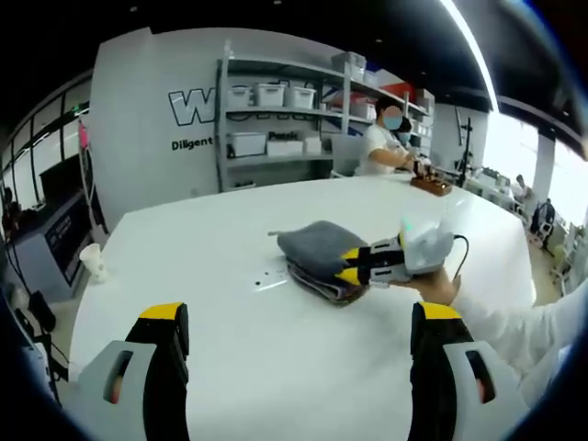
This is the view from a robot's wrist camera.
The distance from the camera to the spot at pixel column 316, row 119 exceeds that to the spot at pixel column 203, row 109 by 0.85 metres.
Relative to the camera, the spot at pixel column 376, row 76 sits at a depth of 2.24 metres.
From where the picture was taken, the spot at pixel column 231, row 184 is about 2.44 metres away.
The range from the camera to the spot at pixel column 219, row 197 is 0.80 metres.
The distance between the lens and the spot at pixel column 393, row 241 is 0.30 metres.
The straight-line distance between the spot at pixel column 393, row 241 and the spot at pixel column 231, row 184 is 2.43 metres.
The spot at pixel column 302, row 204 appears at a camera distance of 0.75 metres.
